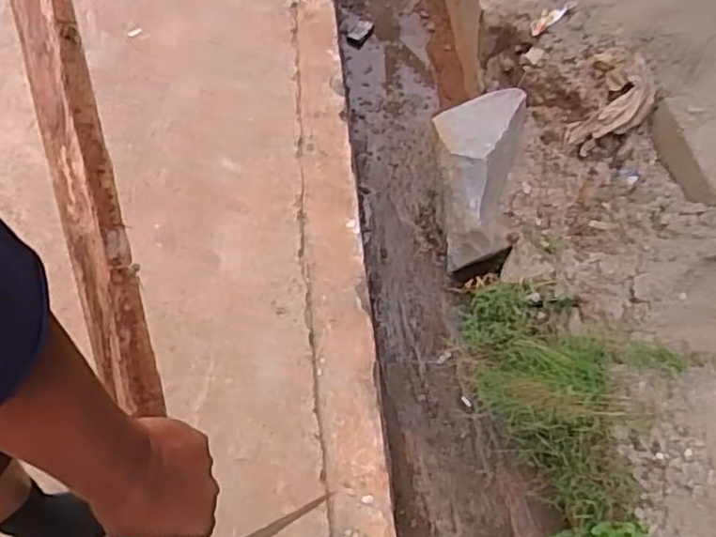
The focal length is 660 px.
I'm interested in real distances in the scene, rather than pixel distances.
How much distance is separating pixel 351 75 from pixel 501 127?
0.879 m

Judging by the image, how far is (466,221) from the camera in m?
1.695

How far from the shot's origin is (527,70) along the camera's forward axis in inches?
75.62

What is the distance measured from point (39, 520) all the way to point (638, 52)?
171.9 cm

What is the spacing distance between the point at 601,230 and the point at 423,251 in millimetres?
585

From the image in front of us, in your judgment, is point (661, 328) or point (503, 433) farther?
point (503, 433)

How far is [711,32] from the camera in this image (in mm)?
1692

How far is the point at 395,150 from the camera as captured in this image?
7.309ft

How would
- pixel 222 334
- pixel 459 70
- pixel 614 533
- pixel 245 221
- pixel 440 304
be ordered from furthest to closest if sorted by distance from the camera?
pixel 459 70
pixel 440 304
pixel 245 221
pixel 222 334
pixel 614 533

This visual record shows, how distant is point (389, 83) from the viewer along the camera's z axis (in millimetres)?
2426

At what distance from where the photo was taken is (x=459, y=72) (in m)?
2.292

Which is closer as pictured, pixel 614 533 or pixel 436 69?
pixel 614 533

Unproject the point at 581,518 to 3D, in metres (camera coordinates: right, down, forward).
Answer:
(0.430, 0.482, 1.268)

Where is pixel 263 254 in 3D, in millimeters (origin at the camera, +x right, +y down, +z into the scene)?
(-206, -30, 1433)

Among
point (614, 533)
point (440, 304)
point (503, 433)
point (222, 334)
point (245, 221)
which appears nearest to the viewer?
point (614, 533)

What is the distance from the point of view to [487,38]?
2.112 metres

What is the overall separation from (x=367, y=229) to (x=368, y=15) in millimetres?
1018

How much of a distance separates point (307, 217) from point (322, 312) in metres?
0.256

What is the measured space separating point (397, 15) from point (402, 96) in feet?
1.370

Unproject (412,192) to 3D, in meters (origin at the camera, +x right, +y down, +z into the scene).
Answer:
(0.176, -0.246, 2.140)

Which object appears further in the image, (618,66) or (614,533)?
(618,66)

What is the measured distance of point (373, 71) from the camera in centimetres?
245.5

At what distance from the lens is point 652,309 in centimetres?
147.0
